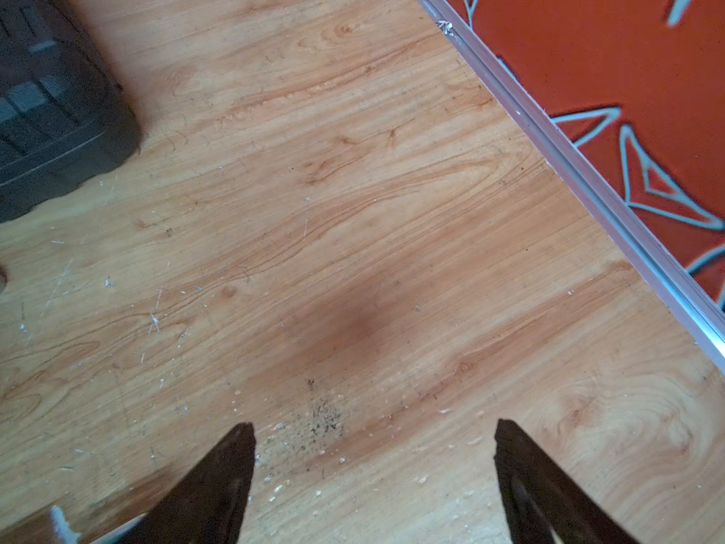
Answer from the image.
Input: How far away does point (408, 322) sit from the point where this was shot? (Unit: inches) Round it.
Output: about 8 inches
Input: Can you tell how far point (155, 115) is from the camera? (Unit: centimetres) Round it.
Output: about 26 centimetres
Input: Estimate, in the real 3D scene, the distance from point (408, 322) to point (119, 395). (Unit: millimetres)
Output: about 178 millimetres
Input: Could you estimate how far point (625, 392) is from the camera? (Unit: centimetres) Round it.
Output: about 19 centimetres
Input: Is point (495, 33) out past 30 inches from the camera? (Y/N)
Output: N
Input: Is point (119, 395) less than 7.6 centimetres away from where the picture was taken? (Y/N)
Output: N
